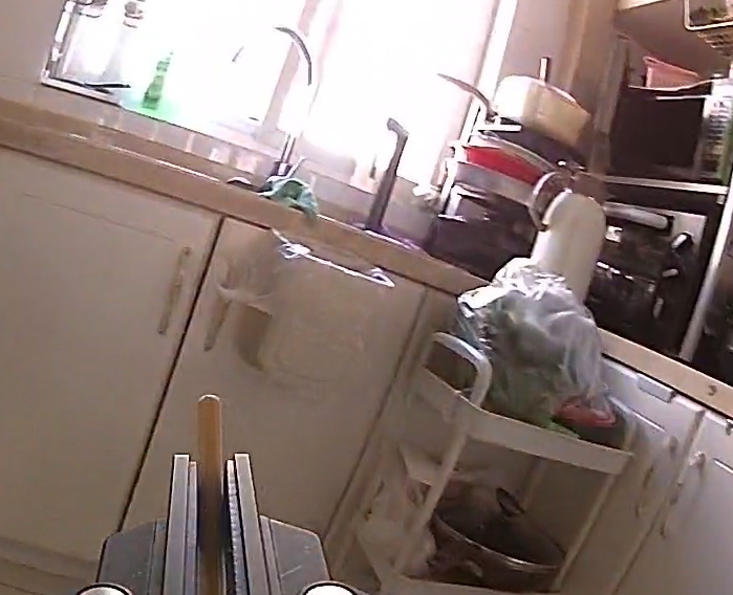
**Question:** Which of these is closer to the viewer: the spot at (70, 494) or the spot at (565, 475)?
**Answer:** the spot at (70, 494)

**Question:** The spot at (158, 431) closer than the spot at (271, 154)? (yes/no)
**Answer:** yes

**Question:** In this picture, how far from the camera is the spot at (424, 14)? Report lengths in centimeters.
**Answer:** about 164.3 cm

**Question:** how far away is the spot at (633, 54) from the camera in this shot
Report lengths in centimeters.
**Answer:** about 157.4 cm

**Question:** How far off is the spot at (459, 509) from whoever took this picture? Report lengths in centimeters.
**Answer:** about 106.9 cm

